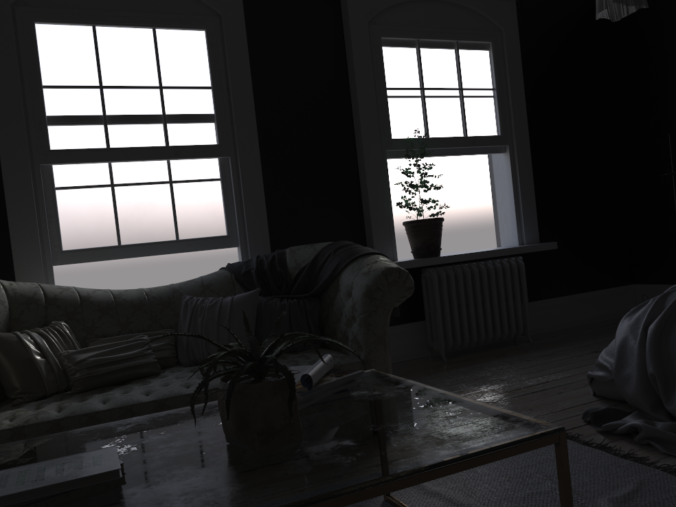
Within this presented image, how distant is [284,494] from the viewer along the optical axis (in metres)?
1.33

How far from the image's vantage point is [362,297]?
11.9ft

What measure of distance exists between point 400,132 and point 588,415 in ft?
10.1

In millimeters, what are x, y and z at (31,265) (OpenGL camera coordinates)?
(-2130, -84, -4241)

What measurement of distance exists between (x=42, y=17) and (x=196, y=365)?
2.72 meters

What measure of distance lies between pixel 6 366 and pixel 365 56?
371cm

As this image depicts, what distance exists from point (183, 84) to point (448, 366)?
3111 millimetres

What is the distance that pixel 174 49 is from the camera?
4740 millimetres

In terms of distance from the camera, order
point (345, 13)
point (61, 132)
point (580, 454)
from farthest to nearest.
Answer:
point (345, 13), point (61, 132), point (580, 454)

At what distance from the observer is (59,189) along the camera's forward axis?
4428 mm

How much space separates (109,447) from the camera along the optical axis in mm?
1645

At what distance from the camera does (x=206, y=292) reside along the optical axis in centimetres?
420

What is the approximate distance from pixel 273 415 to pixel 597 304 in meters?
5.70

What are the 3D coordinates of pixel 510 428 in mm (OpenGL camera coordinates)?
(455, -463, -1600)

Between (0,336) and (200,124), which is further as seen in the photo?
(200,124)

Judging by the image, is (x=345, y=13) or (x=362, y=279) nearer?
(x=362, y=279)

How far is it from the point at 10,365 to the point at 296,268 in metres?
1.83

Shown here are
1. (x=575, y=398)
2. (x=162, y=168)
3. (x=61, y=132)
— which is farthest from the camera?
(x=162, y=168)

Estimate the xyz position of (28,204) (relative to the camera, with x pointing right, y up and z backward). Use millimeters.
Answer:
(-2149, 340, -4248)

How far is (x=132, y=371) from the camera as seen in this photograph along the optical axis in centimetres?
350

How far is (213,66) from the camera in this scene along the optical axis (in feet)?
15.9

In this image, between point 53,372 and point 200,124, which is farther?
point 200,124

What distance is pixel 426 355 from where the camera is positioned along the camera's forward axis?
559cm
